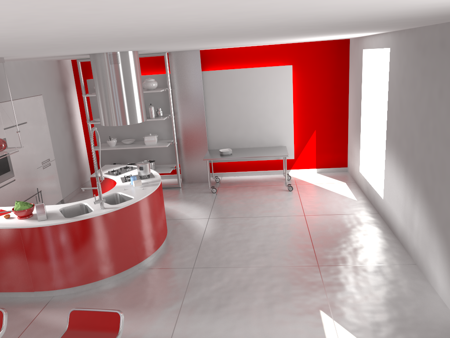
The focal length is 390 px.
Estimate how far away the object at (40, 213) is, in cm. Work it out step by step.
Edge pixels: (39, 203), (42, 220)
Actual size ≈ 19.1 cm
Apparent size = √((42 - 39)² + (220 - 203)²) = 17 px
Depth = focal length · actual size / apparent size = 390 · 19.1 / 17 = 438.2 cm
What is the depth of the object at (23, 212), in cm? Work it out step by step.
Edge pixels: (12, 210), (34, 205)
Actual size ≈ 25.5 cm
Apparent size = √((34 - 12)² + (210 - 205)²) = 23 px
Depth = focal length · actual size / apparent size = 390 · 25.5 / 23 = 432.4 cm
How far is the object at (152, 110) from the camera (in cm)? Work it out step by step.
Edge pixels: (150, 103), (152, 119)
Actual size ≈ 28.9 cm
Apparent size = √((152 - 150)² + (119 - 103)²) = 16 px
Depth = focal length · actual size / apparent size = 390 · 28.9 / 16 = 704.4 cm
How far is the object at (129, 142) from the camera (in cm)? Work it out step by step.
Edge pixels: (121, 141), (135, 140)
Actual size ≈ 27.1 cm
Apparent size = √((135 - 121)² + (141 - 140)²) = 14 px
Depth = focal length · actual size / apparent size = 390 · 27.1 / 14 = 754.9 cm
